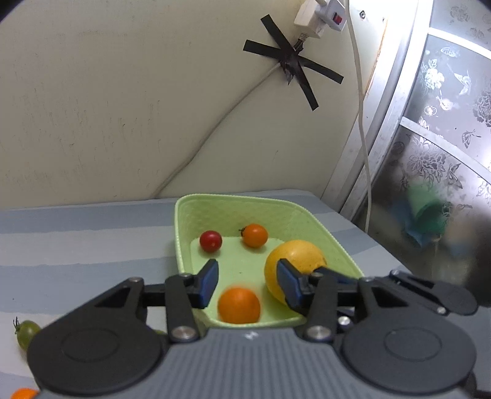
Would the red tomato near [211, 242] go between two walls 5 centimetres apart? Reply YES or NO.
YES
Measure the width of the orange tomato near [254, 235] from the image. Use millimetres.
Approx. 32 millimetres
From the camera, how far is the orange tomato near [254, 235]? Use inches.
Approx. 10.8 inches
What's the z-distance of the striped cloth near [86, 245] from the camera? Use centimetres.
Approx. 20.5 centimetres
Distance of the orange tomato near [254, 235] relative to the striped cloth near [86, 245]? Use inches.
Approx. 7.9 inches
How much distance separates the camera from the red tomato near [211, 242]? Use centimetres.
Approx. 24.4 centimetres
